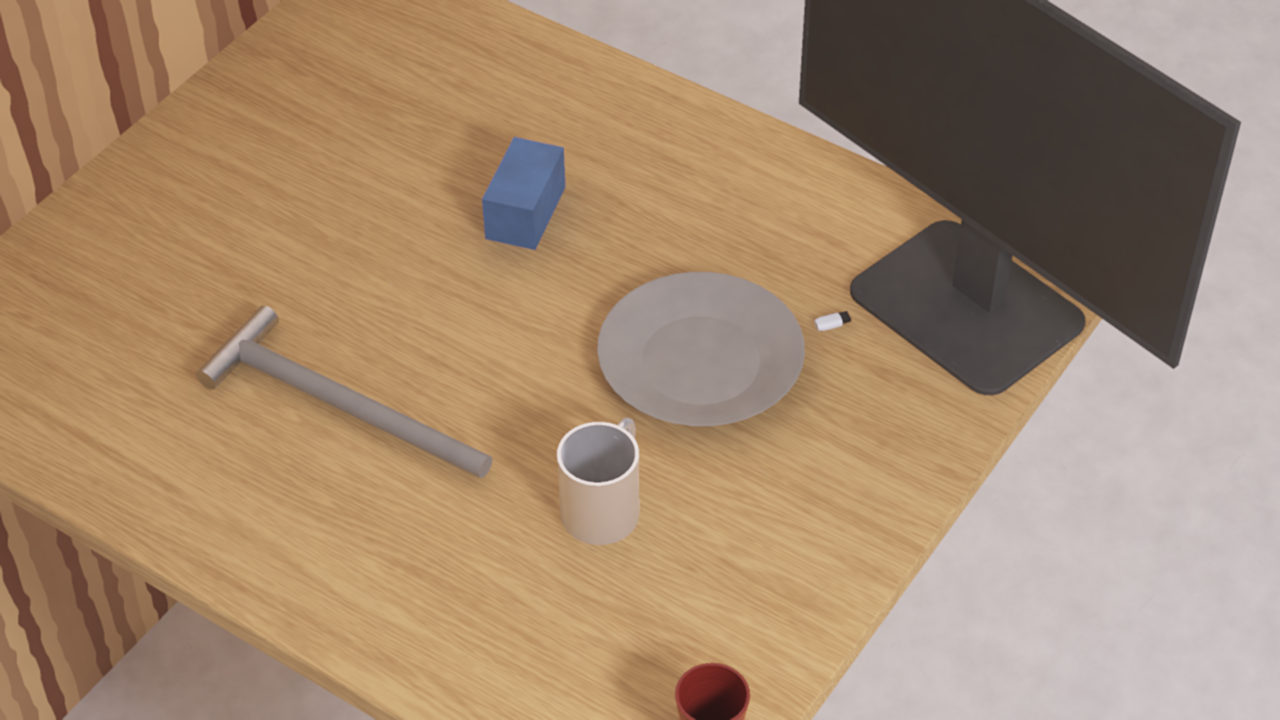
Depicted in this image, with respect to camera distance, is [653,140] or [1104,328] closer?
[653,140]

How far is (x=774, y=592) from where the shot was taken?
7.339 ft

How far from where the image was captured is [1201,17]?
160.75 inches

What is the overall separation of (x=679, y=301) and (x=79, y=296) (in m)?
0.66

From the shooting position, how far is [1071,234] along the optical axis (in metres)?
2.27

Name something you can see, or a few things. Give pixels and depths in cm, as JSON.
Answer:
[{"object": "block", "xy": [524, 193], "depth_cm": 252.1}, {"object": "hammer", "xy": [332, 393], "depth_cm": 238.1}]

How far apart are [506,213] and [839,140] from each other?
1456mm

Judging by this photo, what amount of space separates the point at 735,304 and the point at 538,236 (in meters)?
0.24

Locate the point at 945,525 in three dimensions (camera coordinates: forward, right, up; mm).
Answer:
(2299, 309, -167)

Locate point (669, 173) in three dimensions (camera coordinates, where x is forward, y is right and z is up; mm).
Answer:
(2631, 34, 216)

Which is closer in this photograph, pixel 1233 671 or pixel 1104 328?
pixel 1233 671

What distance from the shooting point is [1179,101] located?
2055mm

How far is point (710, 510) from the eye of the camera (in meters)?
2.31

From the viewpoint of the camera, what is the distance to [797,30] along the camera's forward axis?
13.343 feet

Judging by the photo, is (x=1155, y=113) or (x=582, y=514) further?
(x=582, y=514)

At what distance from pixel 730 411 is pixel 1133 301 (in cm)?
42.7

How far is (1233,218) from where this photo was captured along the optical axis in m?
3.75

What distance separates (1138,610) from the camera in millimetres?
3226
